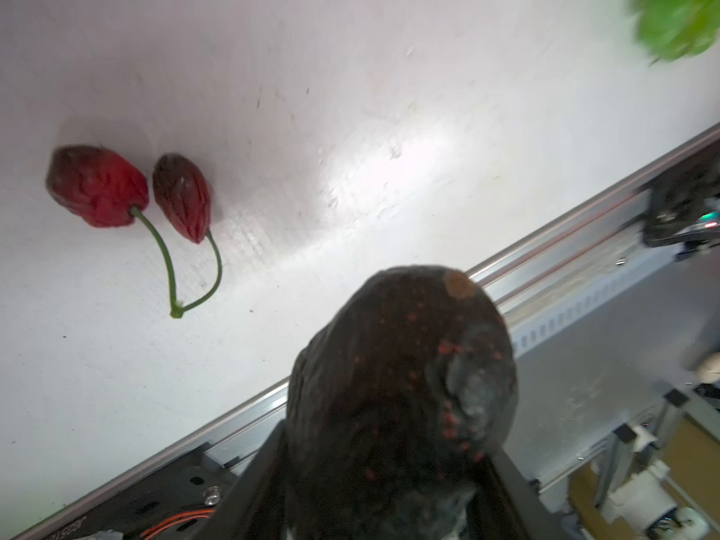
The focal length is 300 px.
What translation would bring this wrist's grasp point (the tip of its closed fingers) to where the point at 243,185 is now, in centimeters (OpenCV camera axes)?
(-6.0, -8.8, 5.3)

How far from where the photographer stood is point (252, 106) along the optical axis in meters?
0.13

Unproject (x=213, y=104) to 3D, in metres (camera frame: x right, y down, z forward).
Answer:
(-0.061, -0.065, 0.129)

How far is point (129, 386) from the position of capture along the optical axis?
180 millimetres

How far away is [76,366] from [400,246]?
7.30 inches

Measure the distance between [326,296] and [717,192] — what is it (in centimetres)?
35.7

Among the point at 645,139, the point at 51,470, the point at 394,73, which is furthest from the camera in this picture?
the point at 645,139

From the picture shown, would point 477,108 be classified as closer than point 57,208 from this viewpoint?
No

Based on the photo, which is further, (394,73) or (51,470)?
(51,470)

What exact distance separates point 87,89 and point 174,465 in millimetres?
210

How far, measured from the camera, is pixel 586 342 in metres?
0.33

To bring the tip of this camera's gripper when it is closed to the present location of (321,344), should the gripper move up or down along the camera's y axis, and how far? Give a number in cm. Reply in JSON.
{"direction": "up", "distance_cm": 3.2}

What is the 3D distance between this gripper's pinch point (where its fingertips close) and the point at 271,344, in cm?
12.1

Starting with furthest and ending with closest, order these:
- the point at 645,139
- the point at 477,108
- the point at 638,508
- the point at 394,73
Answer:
the point at 638,508, the point at 645,139, the point at 477,108, the point at 394,73

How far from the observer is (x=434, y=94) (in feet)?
0.51

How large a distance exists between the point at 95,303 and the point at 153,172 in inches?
2.91

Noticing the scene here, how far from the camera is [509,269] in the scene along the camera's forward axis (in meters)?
0.24

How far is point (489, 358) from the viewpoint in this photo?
0.07 metres

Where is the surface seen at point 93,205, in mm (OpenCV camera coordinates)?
(-95, -22, 113)

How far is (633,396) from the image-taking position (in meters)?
0.48

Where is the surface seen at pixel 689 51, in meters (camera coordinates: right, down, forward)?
(0.201, -0.125, 0.172)

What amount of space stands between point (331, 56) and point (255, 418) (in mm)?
220

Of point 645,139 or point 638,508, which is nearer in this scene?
point 645,139

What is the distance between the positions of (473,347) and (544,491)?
68.0cm

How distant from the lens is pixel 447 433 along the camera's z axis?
65mm

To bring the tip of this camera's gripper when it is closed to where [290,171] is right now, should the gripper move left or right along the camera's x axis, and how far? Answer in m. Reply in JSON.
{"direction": "left", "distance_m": 0.038}

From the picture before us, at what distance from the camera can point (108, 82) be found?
11.6 cm
